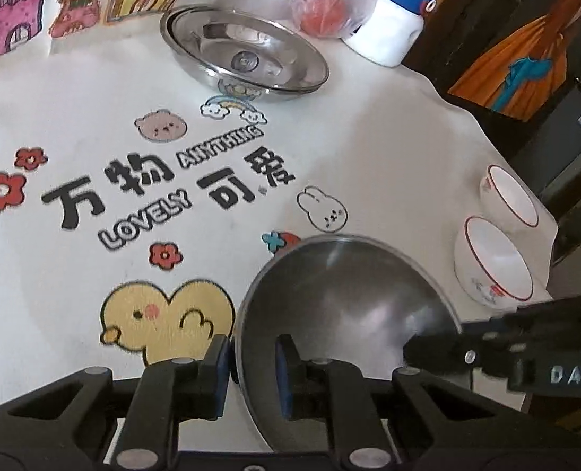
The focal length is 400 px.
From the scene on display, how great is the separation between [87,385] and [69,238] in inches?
5.56

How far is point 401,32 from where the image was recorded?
19.91 inches

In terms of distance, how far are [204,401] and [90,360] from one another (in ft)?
0.327

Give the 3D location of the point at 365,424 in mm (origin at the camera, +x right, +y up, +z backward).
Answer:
(15, -36, -70)

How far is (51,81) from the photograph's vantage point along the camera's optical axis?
253mm

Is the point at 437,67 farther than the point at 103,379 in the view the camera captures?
Yes

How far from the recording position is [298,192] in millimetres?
298

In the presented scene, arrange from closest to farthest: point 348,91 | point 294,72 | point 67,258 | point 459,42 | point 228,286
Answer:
1. point 67,258
2. point 228,286
3. point 294,72
4. point 348,91
5. point 459,42

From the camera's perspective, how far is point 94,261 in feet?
0.632

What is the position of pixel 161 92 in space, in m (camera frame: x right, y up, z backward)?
(-0.104, 0.119, -0.300)

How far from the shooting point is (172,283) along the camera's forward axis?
0.207m

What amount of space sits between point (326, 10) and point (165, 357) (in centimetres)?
47.4

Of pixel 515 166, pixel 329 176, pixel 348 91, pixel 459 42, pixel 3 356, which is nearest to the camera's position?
pixel 3 356

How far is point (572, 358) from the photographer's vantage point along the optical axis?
4.45 inches

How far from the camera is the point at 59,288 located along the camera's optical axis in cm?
17.5

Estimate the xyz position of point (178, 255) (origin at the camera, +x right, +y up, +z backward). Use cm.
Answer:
(-6.3, -1.1, -21.9)

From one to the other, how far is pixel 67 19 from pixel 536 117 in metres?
1.551

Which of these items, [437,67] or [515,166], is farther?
[515,166]

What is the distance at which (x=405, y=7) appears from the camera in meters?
0.485

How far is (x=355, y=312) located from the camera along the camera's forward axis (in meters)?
0.206

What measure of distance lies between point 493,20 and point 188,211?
0.881 metres

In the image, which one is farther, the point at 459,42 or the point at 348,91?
the point at 459,42

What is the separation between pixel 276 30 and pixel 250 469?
439mm
